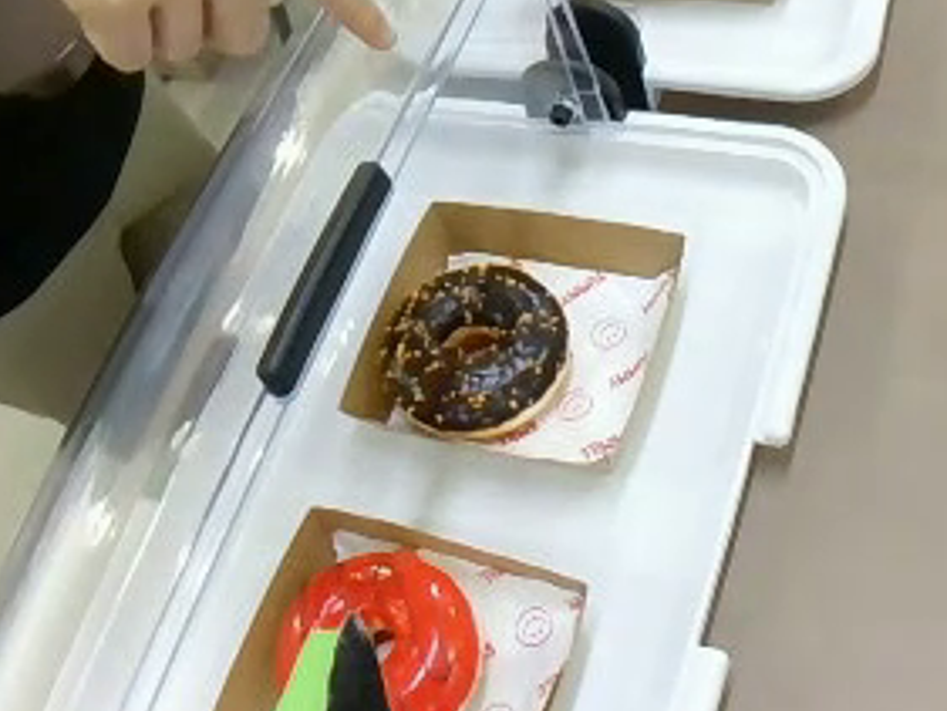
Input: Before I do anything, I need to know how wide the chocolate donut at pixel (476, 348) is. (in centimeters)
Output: About 9.0 centimeters across.
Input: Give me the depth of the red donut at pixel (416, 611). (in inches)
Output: Around 19.9 inches.
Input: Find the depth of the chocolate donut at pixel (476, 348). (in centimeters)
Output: It's about 58.7 centimeters away.
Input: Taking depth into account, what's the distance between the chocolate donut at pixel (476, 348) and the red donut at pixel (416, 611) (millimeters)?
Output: Close to 137 millimeters.
